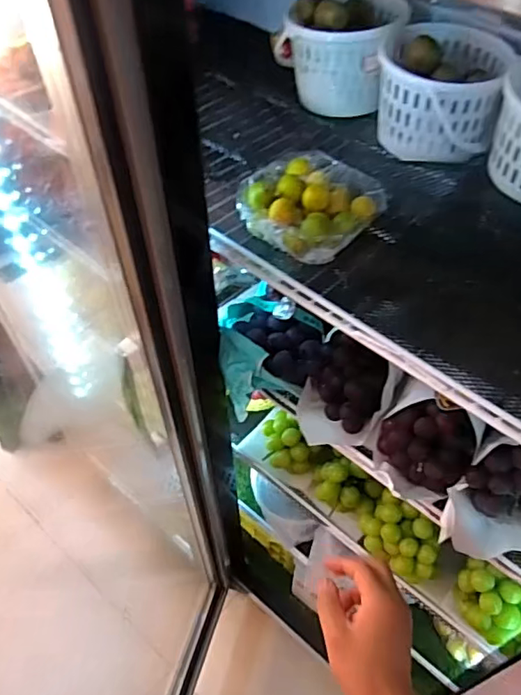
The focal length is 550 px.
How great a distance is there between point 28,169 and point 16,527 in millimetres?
1106

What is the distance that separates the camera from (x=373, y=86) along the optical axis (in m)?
0.811

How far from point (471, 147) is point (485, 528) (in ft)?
1.653

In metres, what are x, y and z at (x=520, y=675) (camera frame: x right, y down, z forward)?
(0.318, 0.401, 0.629)

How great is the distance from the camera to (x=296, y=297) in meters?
0.608

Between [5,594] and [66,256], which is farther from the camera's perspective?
[5,594]

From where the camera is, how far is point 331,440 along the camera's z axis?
714 millimetres

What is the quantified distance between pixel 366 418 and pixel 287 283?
21.5cm

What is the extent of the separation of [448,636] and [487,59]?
38.04 inches

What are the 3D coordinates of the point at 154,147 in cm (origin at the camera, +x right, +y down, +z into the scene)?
(-9.6, -18.2, 51.7)

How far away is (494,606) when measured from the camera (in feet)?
2.325

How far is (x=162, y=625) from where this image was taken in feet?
4.706

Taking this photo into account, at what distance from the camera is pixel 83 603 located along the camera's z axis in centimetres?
157.3

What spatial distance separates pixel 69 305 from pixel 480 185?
95.8cm

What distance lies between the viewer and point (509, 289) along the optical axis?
59.5cm

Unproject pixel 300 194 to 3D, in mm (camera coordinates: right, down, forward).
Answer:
(48, -177, 645)

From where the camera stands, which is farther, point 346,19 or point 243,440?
point 243,440

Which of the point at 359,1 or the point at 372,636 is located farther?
the point at 359,1

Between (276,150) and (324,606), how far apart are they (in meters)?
0.614

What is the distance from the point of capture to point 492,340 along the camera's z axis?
0.563 m

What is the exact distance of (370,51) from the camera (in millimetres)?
772

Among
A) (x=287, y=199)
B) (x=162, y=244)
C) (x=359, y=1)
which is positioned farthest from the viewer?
(x=359, y=1)

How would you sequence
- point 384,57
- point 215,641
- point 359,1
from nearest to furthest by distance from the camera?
1. point 384,57
2. point 359,1
3. point 215,641
